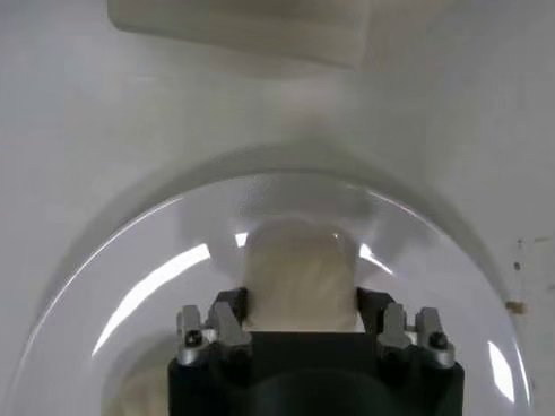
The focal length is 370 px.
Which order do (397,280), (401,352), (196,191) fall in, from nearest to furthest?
(401,352)
(196,191)
(397,280)

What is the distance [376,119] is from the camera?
0.25 metres

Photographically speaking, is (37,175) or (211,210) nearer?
(211,210)

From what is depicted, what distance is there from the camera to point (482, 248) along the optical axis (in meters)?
0.25

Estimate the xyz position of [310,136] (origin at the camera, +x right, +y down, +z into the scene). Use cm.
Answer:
(2.2, -4.8, 24.7)

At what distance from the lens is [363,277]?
0.777 ft

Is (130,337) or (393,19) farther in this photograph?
(393,19)

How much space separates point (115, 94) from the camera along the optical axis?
0.24 meters

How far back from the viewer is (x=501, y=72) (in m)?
0.25

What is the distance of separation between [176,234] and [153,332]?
0.07m

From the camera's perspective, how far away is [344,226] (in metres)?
0.23

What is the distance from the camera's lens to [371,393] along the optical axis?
0.403 ft

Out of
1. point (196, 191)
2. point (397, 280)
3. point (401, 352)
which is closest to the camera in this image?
point (401, 352)

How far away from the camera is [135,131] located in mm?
241

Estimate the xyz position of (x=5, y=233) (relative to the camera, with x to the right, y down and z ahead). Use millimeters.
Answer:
(-172, 16, 235)

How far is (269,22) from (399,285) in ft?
0.64

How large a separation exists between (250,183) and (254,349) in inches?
3.78

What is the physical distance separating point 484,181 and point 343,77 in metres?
0.12

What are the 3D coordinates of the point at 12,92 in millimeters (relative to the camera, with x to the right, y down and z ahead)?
(-168, -74, 237)

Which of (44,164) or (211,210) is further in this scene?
(44,164)

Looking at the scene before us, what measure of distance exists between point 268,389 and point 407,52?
229mm

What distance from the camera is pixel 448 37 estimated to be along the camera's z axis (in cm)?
25.3

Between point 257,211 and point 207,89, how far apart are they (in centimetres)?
9.0
